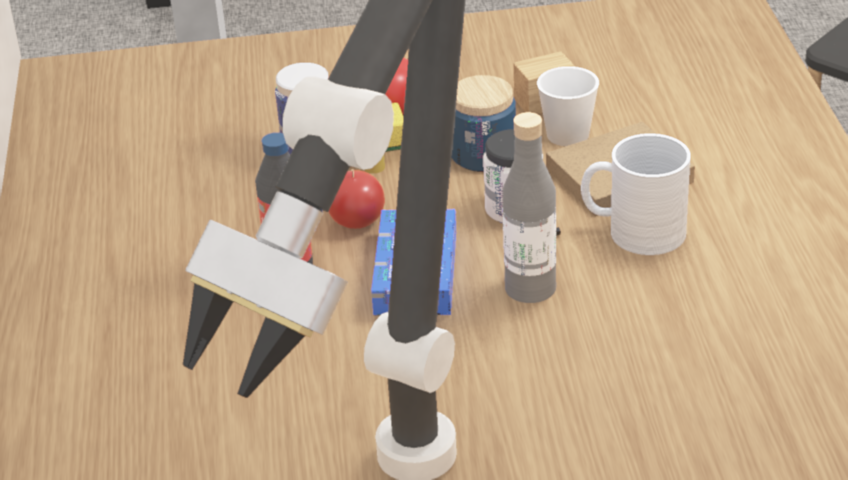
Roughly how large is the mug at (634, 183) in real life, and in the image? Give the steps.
True span ≈ 14.0 cm
Endpoints: (631, 251), (637, 135)
Span in pixels = √((637 − 631)² + (251 − 135)²) = 116 px
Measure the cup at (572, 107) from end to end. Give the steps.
True span ≈ 10.0 cm
Endpoints: (565, 67), (578, 141)
Span in pixels = √((578 − 565)² + (141 − 67)²) = 75 px
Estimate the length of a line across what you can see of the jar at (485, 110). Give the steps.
True span ≈ 12.3 cm
Endpoints: (480, 171), (489, 76)
Span in pixels = √((489 − 480)² + (171 − 76)²) = 95 px
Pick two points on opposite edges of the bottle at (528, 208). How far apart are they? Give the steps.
True span ≈ 5.8 cm
Endpoints: (503, 208), (555, 208)
Span in pixels = 555 − 503 = 52 px
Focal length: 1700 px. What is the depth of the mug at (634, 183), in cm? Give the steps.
Depth = focal length × true span ÷ span in pixels = 1700 × 14.0 ÷ 116 = 205.2 cm
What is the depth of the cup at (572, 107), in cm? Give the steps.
Depth = focal length × true span ÷ span in pixels = 1700 × 10.0 ÷ 75 = 226.7 cm
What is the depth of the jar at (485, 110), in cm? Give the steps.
Depth = focal length × true span ÷ span in pixels = 1700 × 12.3 ÷ 95 = 220.1 cm
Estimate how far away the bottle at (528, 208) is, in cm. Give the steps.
Depth = focal length × true span ÷ span in pixels = 1700 × 5.8 ÷ 52 = 189.6 cm
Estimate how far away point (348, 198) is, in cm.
206.0
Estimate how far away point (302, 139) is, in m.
1.38
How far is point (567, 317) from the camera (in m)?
1.94
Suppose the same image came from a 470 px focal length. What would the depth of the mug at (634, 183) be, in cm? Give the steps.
Depth = focal length × true span ÷ span in pixels = 470 × 14.0 ÷ 116 = 56.7 cm
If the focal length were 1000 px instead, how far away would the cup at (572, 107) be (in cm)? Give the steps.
Depth = focal length × true span ÷ span in pixels = 1000 × 10.0 ÷ 75 = 133.3 cm
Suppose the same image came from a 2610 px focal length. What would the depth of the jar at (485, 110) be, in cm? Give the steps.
Depth = focal length × true span ÷ span in pixels = 2610 × 12.3 ÷ 95 = 337.9 cm
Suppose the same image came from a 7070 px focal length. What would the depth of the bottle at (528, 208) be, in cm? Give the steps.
Depth = focal length × true span ÷ span in pixels = 7070 × 5.8 ÷ 52 = 788.6 cm
